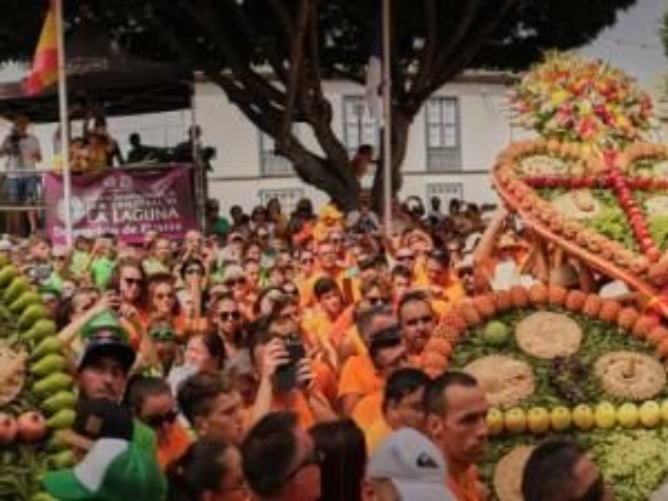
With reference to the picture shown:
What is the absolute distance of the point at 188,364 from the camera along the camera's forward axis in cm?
835

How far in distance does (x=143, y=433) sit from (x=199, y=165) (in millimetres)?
14982

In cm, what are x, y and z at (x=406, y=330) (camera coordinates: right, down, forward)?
(30, 33, 751)

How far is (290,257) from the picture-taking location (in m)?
16.9

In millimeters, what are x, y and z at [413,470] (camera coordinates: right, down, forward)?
(212, 589, 4930)

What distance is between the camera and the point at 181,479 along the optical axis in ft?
17.1

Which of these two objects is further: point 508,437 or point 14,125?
point 14,125

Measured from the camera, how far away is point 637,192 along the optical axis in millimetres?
9596

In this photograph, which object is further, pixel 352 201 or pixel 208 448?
pixel 352 201

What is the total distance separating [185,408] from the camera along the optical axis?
19.3 ft

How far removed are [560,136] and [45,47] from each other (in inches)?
339

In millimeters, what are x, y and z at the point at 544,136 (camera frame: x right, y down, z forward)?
(1154, -623, 10063)

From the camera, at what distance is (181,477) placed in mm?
5187

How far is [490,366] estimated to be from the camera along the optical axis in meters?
6.39

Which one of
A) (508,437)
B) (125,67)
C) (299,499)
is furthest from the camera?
(125,67)

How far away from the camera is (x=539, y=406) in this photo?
623 centimetres

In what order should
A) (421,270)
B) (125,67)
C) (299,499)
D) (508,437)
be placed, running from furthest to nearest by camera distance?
(125,67)
(421,270)
(508,437)
(299,499)

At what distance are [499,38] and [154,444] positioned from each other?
2000 cm

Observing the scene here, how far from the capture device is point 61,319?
30.0ft

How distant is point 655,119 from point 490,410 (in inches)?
189

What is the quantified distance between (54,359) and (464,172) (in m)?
40.9

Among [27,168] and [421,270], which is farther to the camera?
[27,168]

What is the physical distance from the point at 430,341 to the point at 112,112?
19095mm
